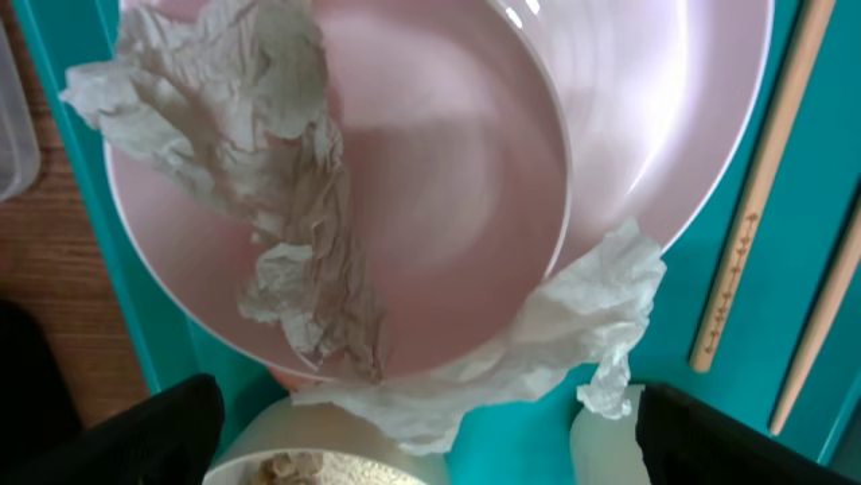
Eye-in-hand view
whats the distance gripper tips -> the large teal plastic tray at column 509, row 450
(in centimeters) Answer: 14.4 centimeters
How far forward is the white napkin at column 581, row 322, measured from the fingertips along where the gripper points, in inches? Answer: 0.9 inches
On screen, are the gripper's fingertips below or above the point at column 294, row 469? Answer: above
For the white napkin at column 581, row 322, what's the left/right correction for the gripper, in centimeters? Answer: 4.0 centimeters right
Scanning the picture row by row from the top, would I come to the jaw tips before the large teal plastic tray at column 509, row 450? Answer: yes
